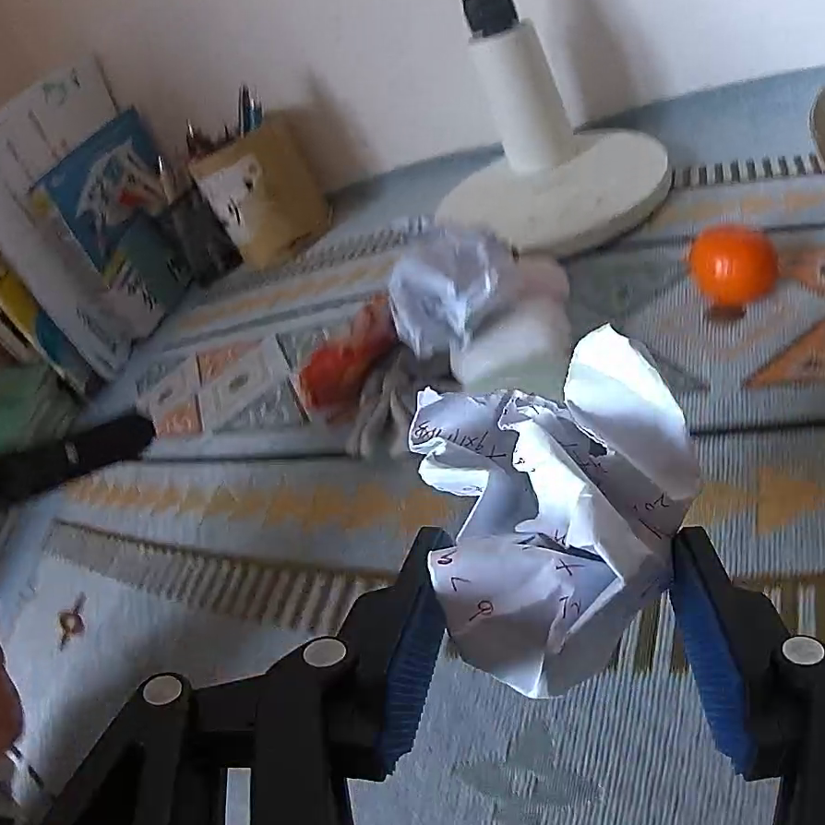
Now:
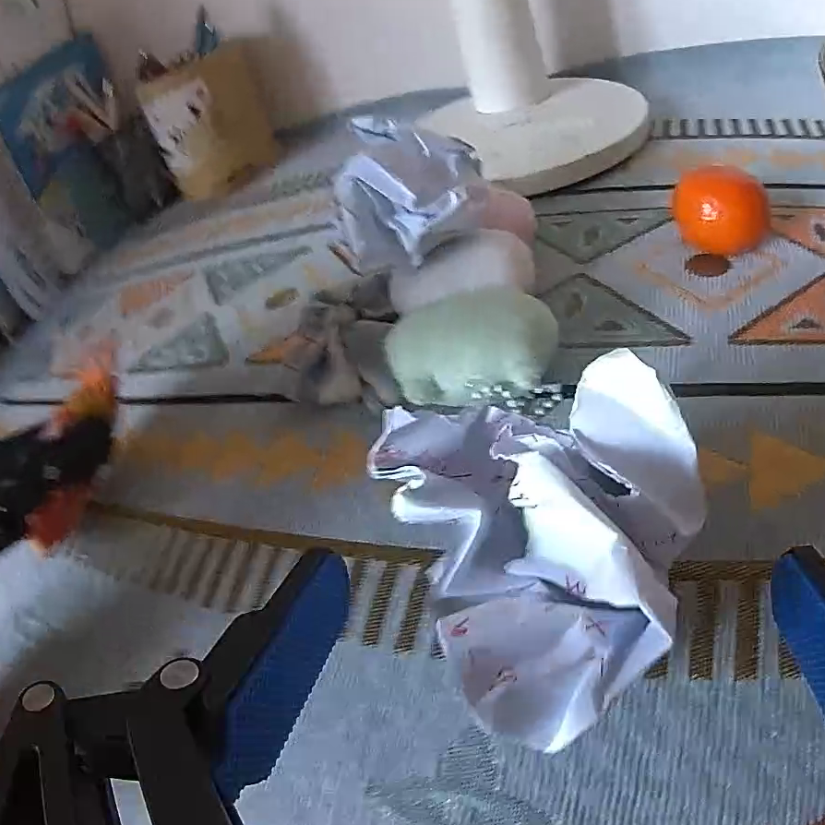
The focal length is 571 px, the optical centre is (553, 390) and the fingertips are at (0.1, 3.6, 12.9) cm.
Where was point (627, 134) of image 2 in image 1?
[649, 190]
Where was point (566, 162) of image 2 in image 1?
[595, 223]
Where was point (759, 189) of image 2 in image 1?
[767, 241]
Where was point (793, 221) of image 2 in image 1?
[801, 264]
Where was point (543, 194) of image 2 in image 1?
[576, 256]
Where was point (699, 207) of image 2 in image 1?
[713, 264]
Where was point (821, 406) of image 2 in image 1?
[822, 439]
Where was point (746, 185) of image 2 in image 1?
[752, 240]
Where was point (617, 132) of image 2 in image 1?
[641, 189]
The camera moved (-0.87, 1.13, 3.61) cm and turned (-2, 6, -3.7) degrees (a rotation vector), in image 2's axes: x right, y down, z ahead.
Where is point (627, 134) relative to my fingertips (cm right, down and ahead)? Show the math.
Same point in image 1: (649, 190)
Lens distortion: too large to triangulate
Depth ≈ 27.9 cm
Right of the camera ≈ 3.9 cm
Down from the camera ≈ -13.6 cm
From the fingertips = (right, down, depth) - fingertips = (3.9, -13.6, 27.9) - (0.1, 3.6, 12.9) = (3.8, -17.2, 15.0) cm
Between the fingers? no
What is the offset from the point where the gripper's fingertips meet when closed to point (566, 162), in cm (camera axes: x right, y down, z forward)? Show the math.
Same point in image 1: (595, 223)
Lens distortion: too large to triangulate
Depth ≈ 26.7 cm
Right of the camera ≈ 0.6 cm
Down from the camera ≈ -11.3 cm
From the fingertips = (right, down, depth) - fingertips = (0.6, -11.3, 26.7) - (0.1, 3.6, 12.9) = (0.5, -14.9, 13.8) cm
Between the fingers? no
